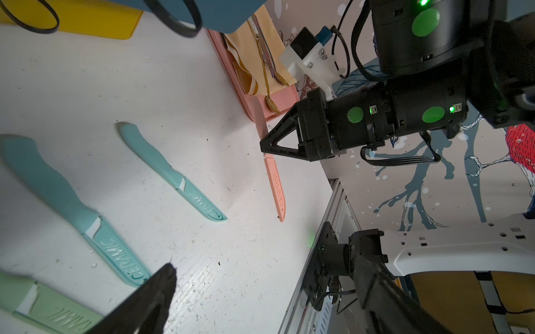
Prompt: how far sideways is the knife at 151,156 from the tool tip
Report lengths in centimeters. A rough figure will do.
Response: 14 cm left

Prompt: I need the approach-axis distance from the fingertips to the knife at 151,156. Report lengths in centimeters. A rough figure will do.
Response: about 14 cm

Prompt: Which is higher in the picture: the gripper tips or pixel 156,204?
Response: pixel 156,204

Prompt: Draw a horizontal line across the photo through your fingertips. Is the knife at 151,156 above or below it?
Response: above

